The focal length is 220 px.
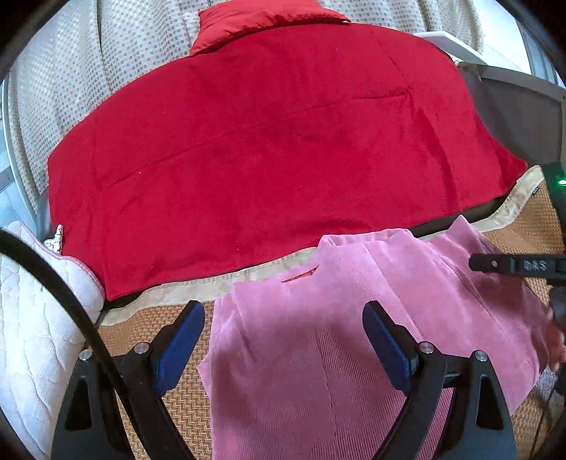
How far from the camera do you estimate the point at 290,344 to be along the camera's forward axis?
0.185 m

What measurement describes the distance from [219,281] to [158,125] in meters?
0.339

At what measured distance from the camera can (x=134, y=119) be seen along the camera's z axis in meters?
0.335

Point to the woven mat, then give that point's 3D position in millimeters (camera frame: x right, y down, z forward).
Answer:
[170, 400], at (-132, 186, 177)

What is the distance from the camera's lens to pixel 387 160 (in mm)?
348

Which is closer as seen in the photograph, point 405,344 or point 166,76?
point 405,344

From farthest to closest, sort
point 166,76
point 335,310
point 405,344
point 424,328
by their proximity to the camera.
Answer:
1. point 166,76
2. point 335,310
3. point 424,328
4. point 405,344

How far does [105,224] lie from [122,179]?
105 millimetres

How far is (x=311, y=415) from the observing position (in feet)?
0.418

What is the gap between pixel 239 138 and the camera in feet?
1.162

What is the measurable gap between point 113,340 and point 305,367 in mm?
330

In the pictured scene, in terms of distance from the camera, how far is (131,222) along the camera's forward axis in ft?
1.174

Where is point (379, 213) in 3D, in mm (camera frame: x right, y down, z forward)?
(172, -50, 355)

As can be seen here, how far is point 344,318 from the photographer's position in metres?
0.185

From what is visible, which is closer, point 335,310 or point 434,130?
point 335,310

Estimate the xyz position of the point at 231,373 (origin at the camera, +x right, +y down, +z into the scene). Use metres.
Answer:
(-0.048, 0.126, 0.175)

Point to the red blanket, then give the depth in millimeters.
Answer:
(265,142), 354 millimeters

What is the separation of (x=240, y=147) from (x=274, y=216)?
5.53 inches

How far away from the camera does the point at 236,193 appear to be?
0.364 m
